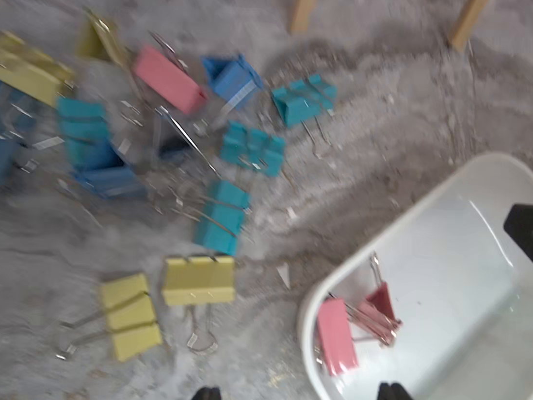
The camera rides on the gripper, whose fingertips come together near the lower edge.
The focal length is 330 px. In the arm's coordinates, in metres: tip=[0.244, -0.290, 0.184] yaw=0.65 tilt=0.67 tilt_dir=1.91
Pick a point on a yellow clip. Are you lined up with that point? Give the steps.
Yellow clip: pixel (199, 278)
Spot straight below the gripper: (247, 315)
Error right in the picture: about -0.039 m
Error up in the picture: about 0.028 m
Picture right, in the arm's axes = (cos(yaw), sin(yaw)) = (cos(0.65), sin(0.65)) = (0.796, 0.605)
Picture up, in the arm's axes = (-sin(yaw), cos(yaw)) = (-0.605, 0.796)
Move = error right * picture right + error up * picture up = -0.039 * (0.796, 0.605) + 0.028 * (-0.605, 0.796) = (-0.048, -0.001) m
Target = tip + move = (0.244, -0.290) + (-0.048, -0.001) = (0.196, -0.291) m
Length of the move = sqrt((-0.048)^2 + (-0.001)^2) = 0.048 m
Lined up (within 0.02 m)? 0.048 >= 0.02, so no
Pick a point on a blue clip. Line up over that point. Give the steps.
Blue clip: pixel (302, 100)
Spot straight below the gripper: (247, 315)
Error right in the picture: about 0.042 m
Error up in the picture: about 0.173 m
Picture right, in the arm's axes = (cos(yaw), sin(yaw)) = (cos(0.65), sin(0.65)) = (0.796, 0.605)
Picture up, in the arm's axes = (-sin(yaw), cos(yaw)) = (-0.605, 0.796)
Move = error right * picture right + error up * picture up = 0.042 * (0.796, 0.605) + 0.173 * (-0.605, 0.796) = (-0.071, 0.163) m
Target = tip + move = (0.244, -0.290) + (-0.071, 0.163) = (0.173, -0.127) m
Length of the move = sqrt((-0.071)^2 + 0.163^2) = 0.178 m
Lined up to begin with (within 0.02 m)? 0.178 >= 0.02, so no
